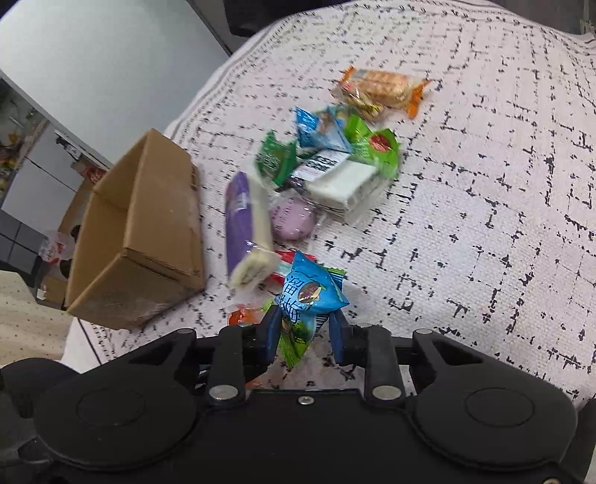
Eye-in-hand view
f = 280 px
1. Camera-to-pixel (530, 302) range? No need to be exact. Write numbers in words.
Five inches
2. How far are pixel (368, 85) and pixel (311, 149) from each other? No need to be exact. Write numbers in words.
Four inches
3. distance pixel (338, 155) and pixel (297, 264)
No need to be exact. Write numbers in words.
Five inches
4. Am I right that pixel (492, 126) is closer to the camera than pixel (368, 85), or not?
Yes
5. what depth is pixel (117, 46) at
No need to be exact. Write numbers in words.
Thirty-two inches
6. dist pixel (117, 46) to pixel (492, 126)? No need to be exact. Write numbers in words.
Fifty-nine inches
